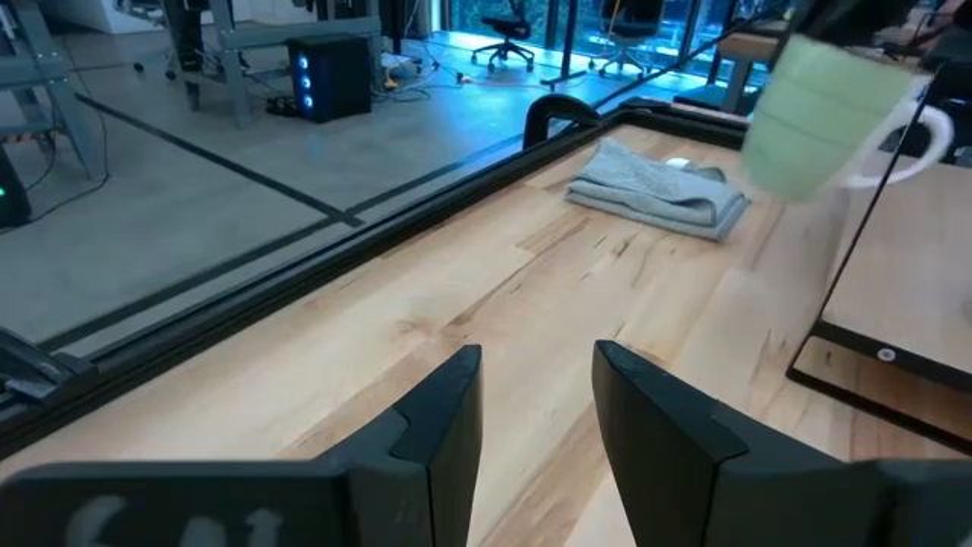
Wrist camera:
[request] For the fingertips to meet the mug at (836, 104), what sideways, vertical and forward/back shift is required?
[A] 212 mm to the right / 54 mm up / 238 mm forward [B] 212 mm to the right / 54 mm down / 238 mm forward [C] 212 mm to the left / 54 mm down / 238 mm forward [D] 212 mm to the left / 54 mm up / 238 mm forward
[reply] A
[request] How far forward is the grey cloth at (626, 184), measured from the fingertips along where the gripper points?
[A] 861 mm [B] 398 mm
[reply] B
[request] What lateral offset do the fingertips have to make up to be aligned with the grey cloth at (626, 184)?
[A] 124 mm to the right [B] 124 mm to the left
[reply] A
